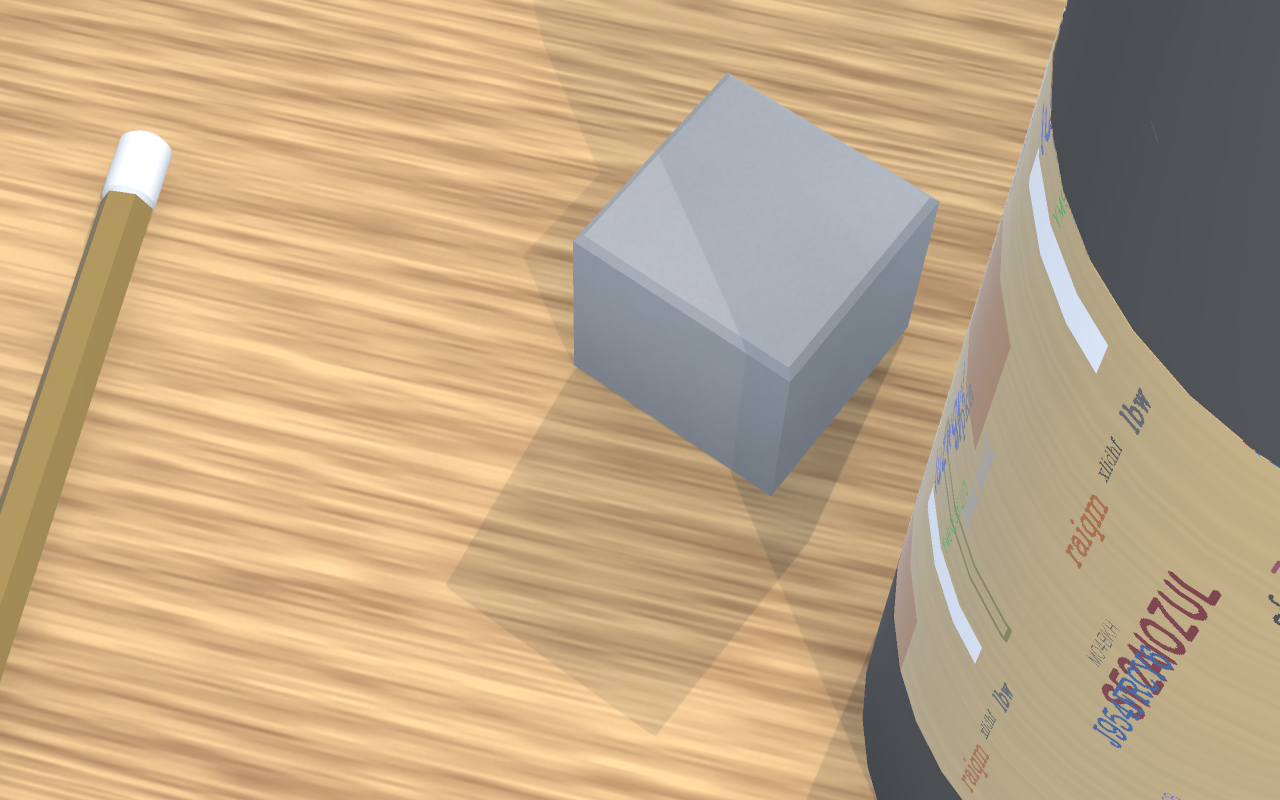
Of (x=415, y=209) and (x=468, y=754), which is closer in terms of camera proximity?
(x=468, y=754)

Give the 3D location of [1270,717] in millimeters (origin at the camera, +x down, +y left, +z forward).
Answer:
(32, -63, 215)

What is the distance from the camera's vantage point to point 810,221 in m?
0.329

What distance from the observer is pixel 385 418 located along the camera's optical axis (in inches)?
14.05

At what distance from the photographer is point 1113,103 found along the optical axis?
0.178 metres

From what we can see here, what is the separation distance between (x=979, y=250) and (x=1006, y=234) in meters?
0.157

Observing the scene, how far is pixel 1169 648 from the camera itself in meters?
0.215

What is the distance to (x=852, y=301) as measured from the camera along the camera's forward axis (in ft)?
1.061

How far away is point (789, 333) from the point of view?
319 millimetres

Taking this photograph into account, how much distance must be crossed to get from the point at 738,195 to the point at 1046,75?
130 mm

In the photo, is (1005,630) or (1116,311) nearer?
(1116,311)

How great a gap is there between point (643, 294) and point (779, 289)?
0.021 meters

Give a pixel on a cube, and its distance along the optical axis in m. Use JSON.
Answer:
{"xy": [748, 280], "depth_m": 0.324}

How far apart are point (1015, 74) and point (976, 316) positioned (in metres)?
0.166

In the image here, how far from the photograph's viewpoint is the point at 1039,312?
0.678 ft

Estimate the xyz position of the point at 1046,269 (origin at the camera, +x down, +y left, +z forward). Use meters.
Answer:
(-0.012, -0.038, 0.202)

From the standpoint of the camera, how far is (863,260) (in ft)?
1.069

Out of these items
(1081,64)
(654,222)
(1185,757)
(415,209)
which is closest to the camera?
(1081,64)
